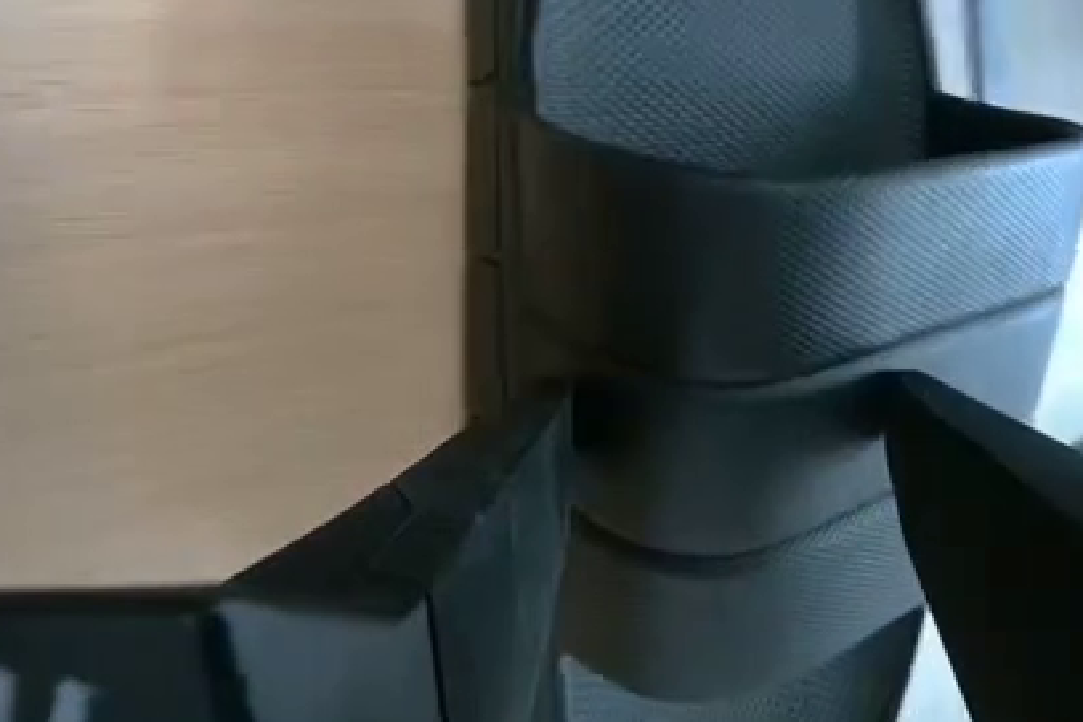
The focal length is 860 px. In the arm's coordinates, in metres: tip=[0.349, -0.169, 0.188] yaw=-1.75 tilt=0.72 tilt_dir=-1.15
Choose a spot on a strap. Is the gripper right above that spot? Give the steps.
Strap: pixel (723, 407)
Where the gripper would land: (742, 409)
Offset right in the picture ≈ -0.012 m
Offset up in the picture ≈ 0.003 m
Picture right, in the arm's axes = (cos(yaw), sin(yaw)) = (cos(-1.75), sin(-1.75)) = (-0.178, -0.984)
Picture up, in the arm's axes = (-sin(yaw), cos(yaw)) = (0.984, -0.178)
Move = offset right × picture right + offset up × picture up = -0.012 × (-0.178, -0.984) + 0.003 × (0.984, -0.178) = (0.005, 0.011) m
Target = tip + move = (0.349, -0.169) + (0.005, 0.011) = (0.354, -0.158) m
Length of the move = √(0.005² + 0.011²) = 0.012 m
Lined up (within 0.02 m)? 0.012 < 0.02, so yes
